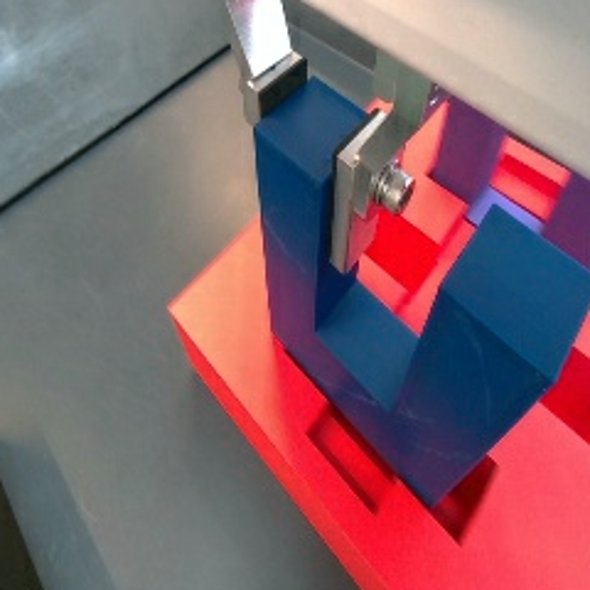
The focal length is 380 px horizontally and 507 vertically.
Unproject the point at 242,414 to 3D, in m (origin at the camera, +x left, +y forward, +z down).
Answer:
(0.028, 0.205, 0.048)

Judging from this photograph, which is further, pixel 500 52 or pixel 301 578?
pixel 301 578

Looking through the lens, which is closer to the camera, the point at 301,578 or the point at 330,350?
the point at 330,350

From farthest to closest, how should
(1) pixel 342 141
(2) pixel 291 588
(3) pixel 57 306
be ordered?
1. (3) pixel 57 306
2. (2) pixel 291 588
3. (1) pixel 342 141

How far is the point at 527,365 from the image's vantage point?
0.302 ft

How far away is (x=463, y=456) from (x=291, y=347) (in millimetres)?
90

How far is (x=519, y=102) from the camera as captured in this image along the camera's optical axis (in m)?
0.064

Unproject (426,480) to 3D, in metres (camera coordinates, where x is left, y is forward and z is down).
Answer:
(-0.056, 0.162, 0.059)

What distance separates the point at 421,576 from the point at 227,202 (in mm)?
250

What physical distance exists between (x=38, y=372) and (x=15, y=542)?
0.086 meters

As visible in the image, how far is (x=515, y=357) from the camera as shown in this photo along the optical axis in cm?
9.4

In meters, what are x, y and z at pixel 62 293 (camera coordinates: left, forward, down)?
(0.178, 0.291, -0.001)

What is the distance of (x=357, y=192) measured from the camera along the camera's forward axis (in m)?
0.118

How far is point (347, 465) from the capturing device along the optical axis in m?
0.185

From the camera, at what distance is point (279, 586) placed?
7.90 inches

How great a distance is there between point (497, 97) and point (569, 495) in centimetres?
15.7

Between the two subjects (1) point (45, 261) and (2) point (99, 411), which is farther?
(1) point (45, 261)

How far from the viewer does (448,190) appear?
251 millimetres

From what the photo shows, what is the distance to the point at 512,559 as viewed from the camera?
0.154 meters

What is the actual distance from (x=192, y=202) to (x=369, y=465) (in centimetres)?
22.6

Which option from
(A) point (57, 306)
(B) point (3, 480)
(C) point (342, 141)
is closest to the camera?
(C) point (342, 141)

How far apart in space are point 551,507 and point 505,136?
0.524 feet

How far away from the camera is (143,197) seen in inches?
13.15
